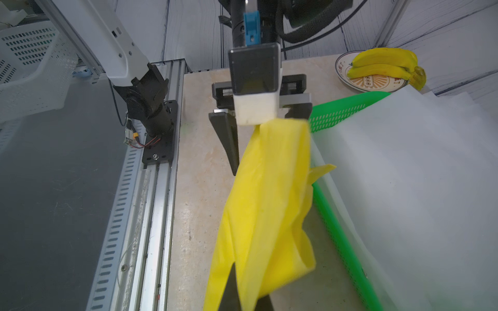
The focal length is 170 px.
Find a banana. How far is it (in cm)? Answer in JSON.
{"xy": [395, 56], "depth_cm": 46.4}
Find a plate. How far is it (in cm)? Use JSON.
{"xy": [377, 82], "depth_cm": 49.6}
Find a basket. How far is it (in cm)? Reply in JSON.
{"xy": [331, 112], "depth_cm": 34.0}
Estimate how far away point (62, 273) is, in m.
0.310
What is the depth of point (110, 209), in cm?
36.4
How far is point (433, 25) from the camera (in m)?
0.483
